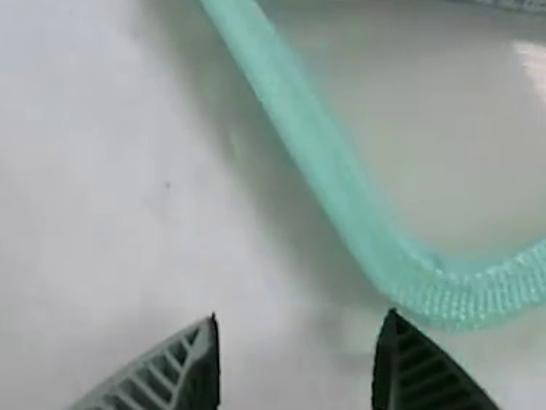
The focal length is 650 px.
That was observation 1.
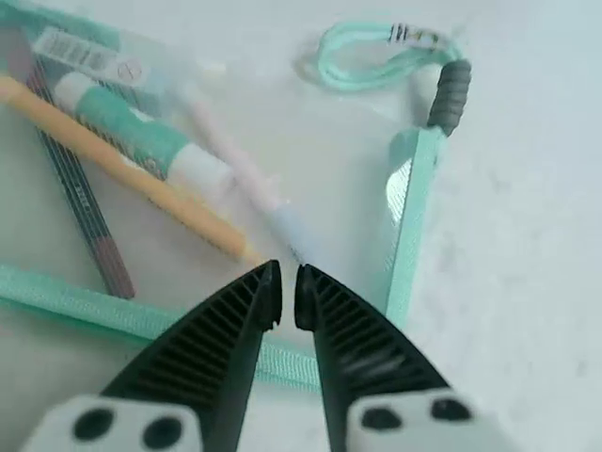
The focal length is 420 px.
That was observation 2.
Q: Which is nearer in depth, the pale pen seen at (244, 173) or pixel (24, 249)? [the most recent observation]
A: pixel (24, 249)
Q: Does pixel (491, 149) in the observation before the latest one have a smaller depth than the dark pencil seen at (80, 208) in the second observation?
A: Yep.
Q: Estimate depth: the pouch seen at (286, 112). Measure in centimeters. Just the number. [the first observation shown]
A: 13.4
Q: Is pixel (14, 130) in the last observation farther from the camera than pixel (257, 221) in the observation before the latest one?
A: Yep.
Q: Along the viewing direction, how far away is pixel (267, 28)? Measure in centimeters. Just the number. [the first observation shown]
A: 13.9
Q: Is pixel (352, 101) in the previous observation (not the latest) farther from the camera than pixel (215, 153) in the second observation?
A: Nope.
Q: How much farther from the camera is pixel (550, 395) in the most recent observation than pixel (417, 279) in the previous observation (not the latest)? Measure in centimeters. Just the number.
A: 6.4
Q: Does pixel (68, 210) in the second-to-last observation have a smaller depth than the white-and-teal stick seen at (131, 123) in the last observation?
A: Yep.
